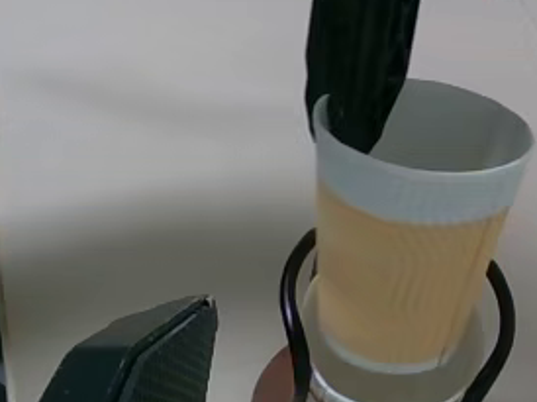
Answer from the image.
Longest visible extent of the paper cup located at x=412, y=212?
0.101 meters
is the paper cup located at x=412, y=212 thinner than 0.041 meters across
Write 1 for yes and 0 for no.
0
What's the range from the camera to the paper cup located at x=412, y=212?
0.226 meters
